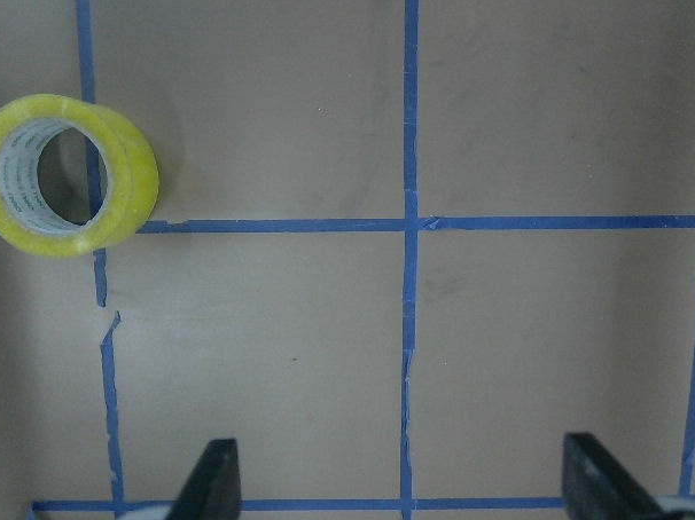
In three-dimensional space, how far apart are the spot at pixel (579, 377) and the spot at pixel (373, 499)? approximately 201 millimeters
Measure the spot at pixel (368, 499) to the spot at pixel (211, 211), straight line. approximately 275 millimeters
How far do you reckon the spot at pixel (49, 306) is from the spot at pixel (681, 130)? approximately 514 millimeters
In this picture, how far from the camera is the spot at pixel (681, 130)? approximately 400 millimeters
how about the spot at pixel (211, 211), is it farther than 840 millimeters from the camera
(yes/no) no
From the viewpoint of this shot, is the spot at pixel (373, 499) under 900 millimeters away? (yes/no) yes
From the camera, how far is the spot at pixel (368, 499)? approximately 456 millimeters
